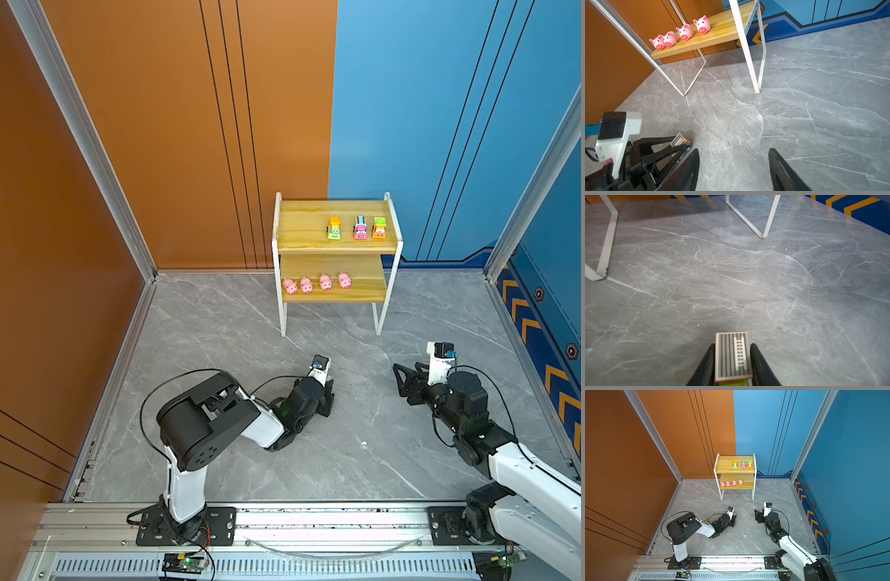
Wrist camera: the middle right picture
Check if the toy truck seen at (x=732, y=355) is closer to camera than the counter seen at (x=733, y=278).
A) No
B) Yes
-> B) Yes
Pick the nearer of the spot at pixel (x=817, y=302) and the spot at pixel (x=855, y=360).
A) the spot at pixel (x=817, y=302)
B) the spot at pixel (x=855, y=360)
-> B) the spot at pixel (x=855, y=360)
Which one is less deep in the scene, the spot at pixel (x=686, y=210) or the spot at pixel (x=835, y=368)?
A) the spot at pixel (x=686, y=210)
B) the spot at pixel (x=835, y=368)
-> B) the spot at pixel (x=835, y=368)
Along the viewing direction, how far away is the spot at pixel (x=760, y=222)?
A) 0.509 metres
B) 0.283 metres
C) 0.157 metres
-> B) 0.283 metres
